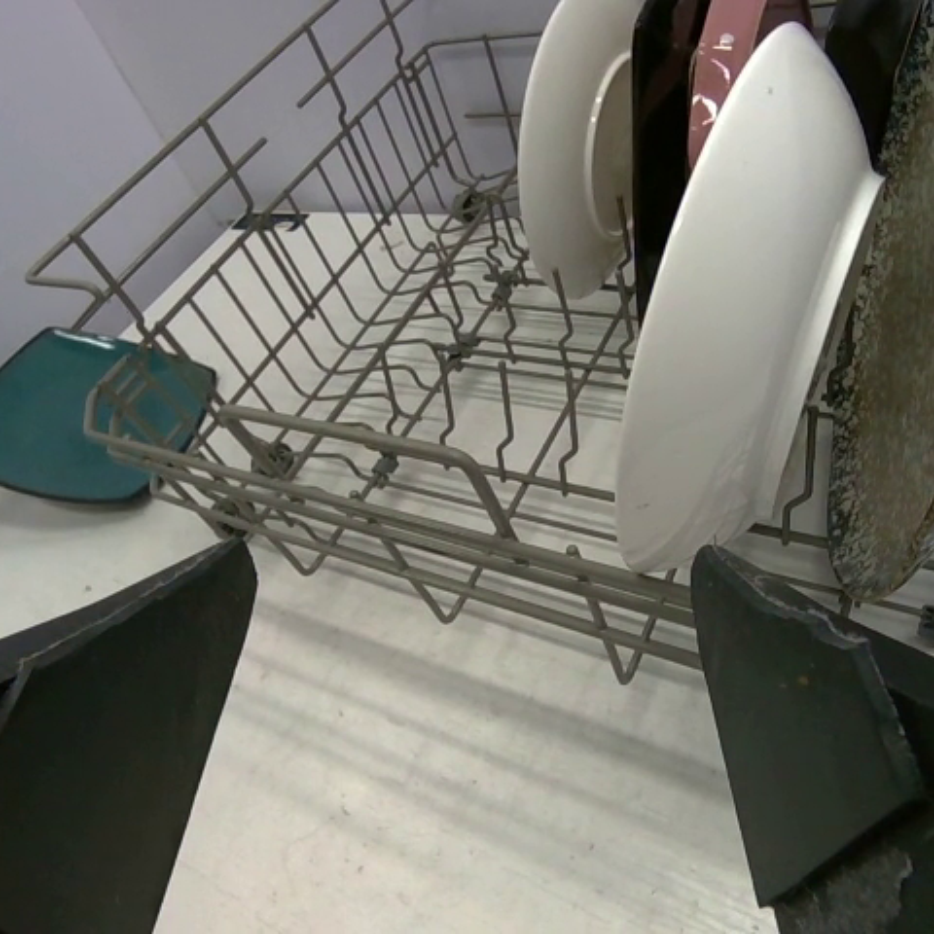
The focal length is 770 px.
On the horizontal axis of the image, the gripper is positioned relative to the plain white plate near (777, 213) on the left.
To reach the dish rack near (413, 417), the plain white plate near (777, 213) would have to move horizontally in the image, toward the left.
Considering only the image's vertical axis, the way the plain white plate near (777, 213) lies from the dish rack near (413, 417) is up.
